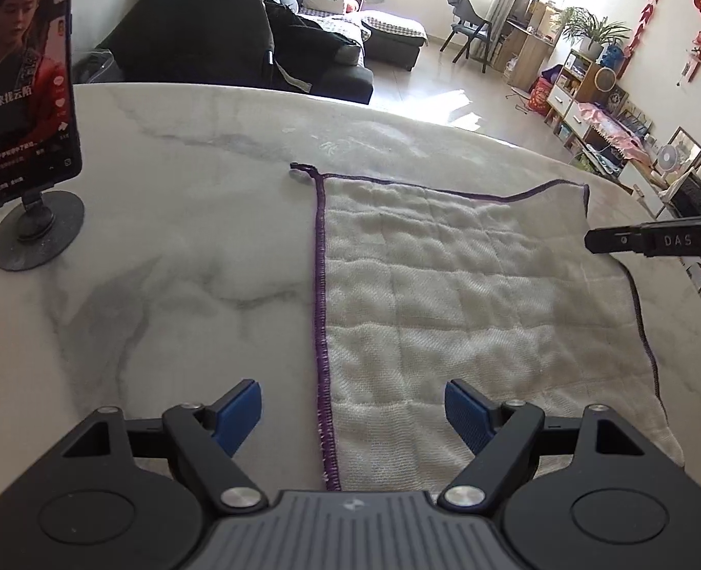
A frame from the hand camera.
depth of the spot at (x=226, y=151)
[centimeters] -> Roughly 30.1 cm from the viewpoint.
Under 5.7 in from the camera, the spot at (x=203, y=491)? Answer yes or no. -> Yes
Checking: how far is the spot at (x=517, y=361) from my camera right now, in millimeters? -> Roughly 226 mm from the viewpoint.
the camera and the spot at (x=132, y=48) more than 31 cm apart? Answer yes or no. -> Yes
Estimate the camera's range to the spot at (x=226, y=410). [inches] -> It's 4.2 in away.
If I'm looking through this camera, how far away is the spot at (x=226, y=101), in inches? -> It's 14.2 in away.
